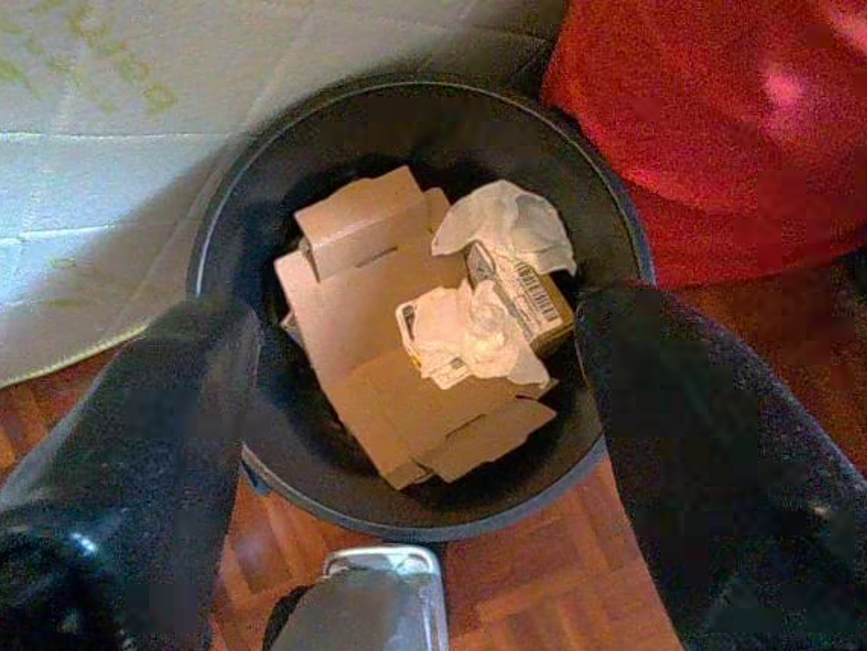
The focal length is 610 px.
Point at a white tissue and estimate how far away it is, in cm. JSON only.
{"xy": [519, 227], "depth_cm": 48.3}
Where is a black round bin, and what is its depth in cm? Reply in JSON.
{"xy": [463, 136], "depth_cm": 45.2}
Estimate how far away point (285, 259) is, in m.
0.475
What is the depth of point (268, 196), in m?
0.446
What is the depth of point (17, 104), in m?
0.285
